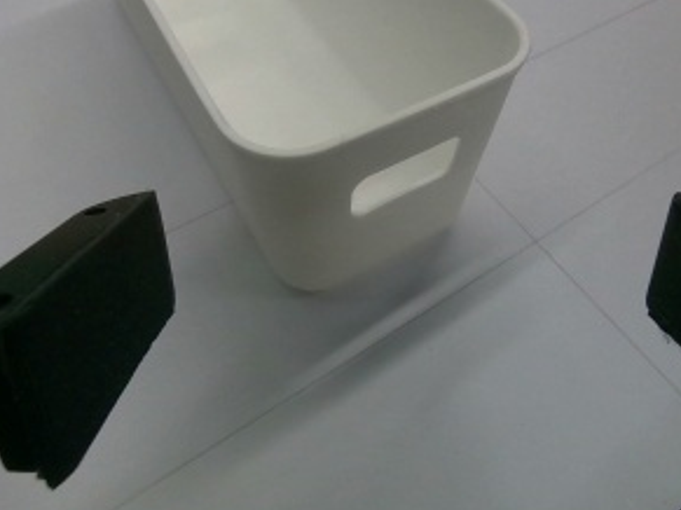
Query: In this picture, how far from the camera is point (434, 445)? Measure in millimeters. Roughly is fine.
Result: Approximately 177 millimetres
Query: Locate a white bin with one point.
Result: (326, 69)
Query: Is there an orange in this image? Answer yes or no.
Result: No
